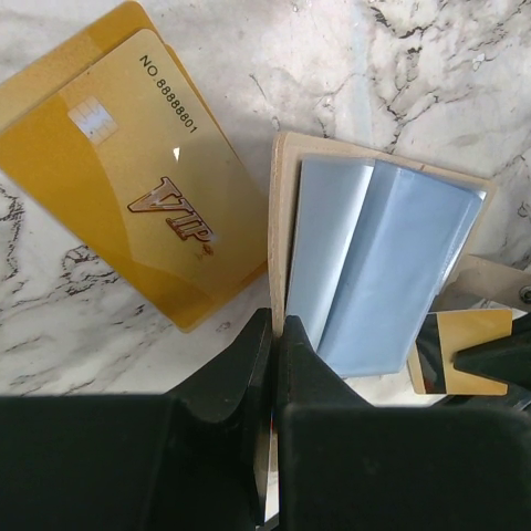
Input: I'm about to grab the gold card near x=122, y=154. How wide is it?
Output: 5.4cm
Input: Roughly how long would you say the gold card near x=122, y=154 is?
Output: 8.8cm
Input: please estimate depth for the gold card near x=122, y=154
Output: 12.5cm
